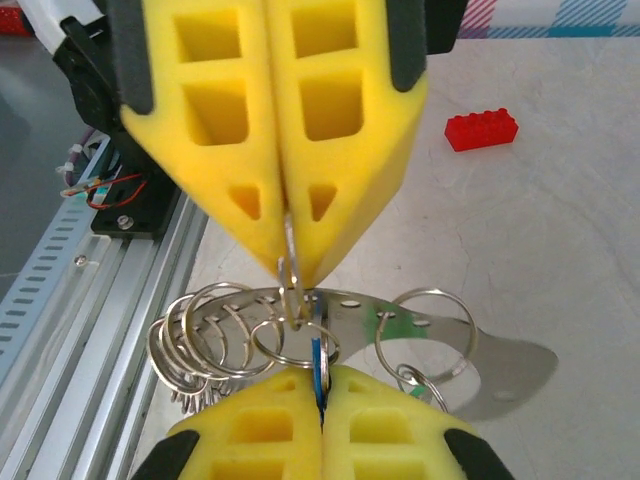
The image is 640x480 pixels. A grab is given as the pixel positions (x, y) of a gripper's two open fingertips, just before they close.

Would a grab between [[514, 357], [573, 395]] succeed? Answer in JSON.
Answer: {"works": true}

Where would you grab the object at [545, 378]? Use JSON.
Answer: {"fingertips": [[533, 420], [547, 332]]}

